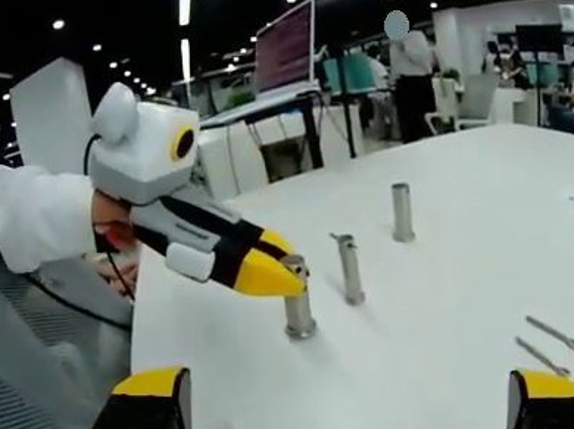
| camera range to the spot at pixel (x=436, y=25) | 4.5 m |
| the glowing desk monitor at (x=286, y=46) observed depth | 0.8 m |
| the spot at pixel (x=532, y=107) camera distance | 2.7 m |
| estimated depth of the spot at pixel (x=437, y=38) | 4.6 m |
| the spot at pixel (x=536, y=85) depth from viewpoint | 2.5 m |
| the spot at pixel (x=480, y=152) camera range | 0.6 m |
